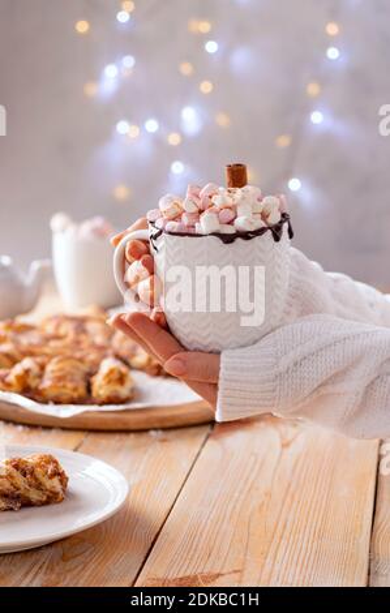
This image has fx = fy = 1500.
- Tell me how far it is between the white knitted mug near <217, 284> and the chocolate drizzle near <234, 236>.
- around 34 mm
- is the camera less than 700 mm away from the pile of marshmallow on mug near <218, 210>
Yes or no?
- no
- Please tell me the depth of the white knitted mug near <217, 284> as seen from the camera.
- around 1008 mm
